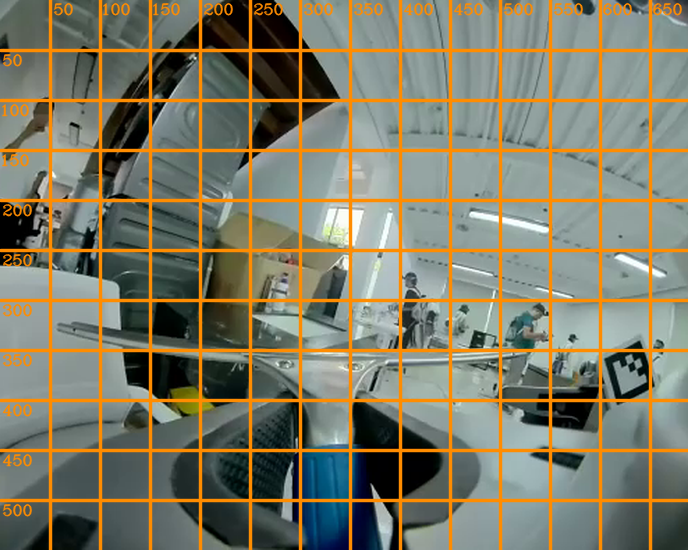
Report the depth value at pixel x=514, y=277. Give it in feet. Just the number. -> 14.3
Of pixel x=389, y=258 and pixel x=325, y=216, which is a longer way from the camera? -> pixel x=389, y=258
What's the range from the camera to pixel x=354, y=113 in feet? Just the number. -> 6.2
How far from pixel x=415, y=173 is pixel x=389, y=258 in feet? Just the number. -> 6.0
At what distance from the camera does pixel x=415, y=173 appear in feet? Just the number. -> 10.2
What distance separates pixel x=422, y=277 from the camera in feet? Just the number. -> 16.6
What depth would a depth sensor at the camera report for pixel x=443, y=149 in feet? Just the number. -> 7.1
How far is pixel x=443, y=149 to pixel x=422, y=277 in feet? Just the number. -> 11.0
